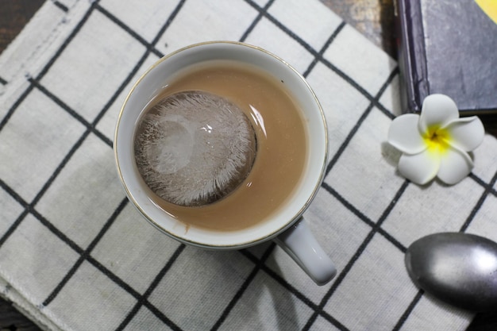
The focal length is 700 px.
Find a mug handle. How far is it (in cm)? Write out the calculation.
Position in the image: (306, 252)
Opposite edges: (287, 229), (329, 280)
Apparent span = √((329 - 287)² + (280 - 229)²) = 66 px
True span ≈ 2.7 cm
Distance = focal length · true span / apparent span = 700 · 2.7 / 66 = 28.6 cm
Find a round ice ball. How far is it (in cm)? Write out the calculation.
Position in the image: (194, 148)
Opposite edges: (136, 155), (255, 140)
Apparent span = √((255 - 136)² + (155 - 140)²) = 120 px
True span ≈ 5.0 cm
Distance = focal length · true span / apparent span = 700 · 5.0 / 120 = 29.2 cm
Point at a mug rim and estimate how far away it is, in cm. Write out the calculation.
Position in the image: (244, 242)
Opposite edges: (116, 125), (322, 178)
Apparent span = √((322 - 116)² + (178 - 125)²) = 213 px
True span ≈ 8.6 cm
Distance = focal length · true span / apparent span = 700 · 8.6 / 213 = 28.3 cm
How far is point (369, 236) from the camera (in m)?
0.35
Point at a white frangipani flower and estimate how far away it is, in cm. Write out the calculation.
Position in the image: (436, 141)
Opposite edges: (402, 152), (483, 126)
Apparent span = √((483 - 402)² + (152 - 126)²) = 85 px
True span ≈ 4.2 cm
Distance = focal length · true span / apparent span = 700 · 4.2 / 85 = 34.6 cm
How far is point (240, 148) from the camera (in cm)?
29.9
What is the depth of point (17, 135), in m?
0.35
